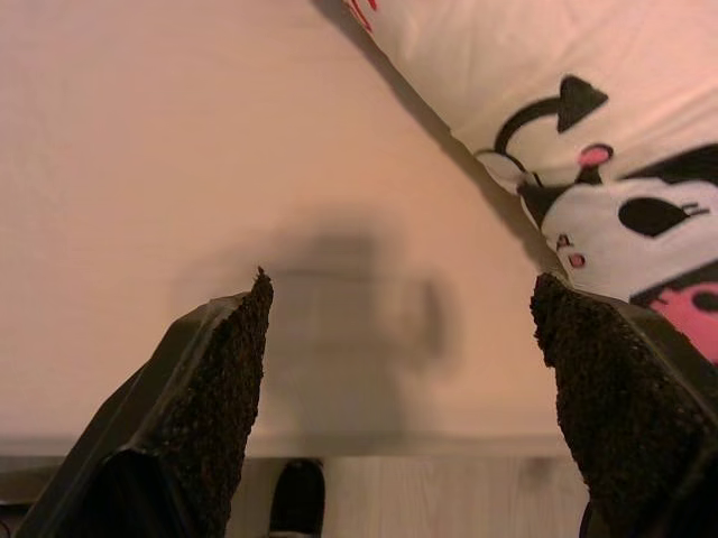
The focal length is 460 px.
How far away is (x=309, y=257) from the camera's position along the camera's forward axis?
209 mm

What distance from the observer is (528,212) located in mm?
200

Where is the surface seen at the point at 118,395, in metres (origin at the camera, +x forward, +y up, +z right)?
(0.067, -0.020, -0.036)

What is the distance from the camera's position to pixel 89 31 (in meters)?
0.22

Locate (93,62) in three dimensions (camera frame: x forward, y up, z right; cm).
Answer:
(21.6, 9.7, -12.8)

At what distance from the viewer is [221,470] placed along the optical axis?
0.242 ft

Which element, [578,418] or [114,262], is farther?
[114,262]

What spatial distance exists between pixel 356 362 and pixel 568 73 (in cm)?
14.2

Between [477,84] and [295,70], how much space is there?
0.10 m

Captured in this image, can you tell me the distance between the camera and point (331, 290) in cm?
20.8

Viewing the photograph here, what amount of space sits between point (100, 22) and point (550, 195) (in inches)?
8.86

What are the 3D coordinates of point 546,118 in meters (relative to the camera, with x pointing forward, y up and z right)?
(0.166, 0.054, 0.069)

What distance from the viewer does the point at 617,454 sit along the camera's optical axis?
7.3cm

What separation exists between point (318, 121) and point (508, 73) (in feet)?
0.30

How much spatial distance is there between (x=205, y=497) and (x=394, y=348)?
144 mm

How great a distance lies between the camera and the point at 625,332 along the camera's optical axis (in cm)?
7.3

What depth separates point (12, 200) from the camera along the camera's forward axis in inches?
7.99

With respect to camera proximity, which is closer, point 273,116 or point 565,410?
point 565,410

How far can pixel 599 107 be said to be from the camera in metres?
0.15

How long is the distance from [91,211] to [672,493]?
22.5 centimetres
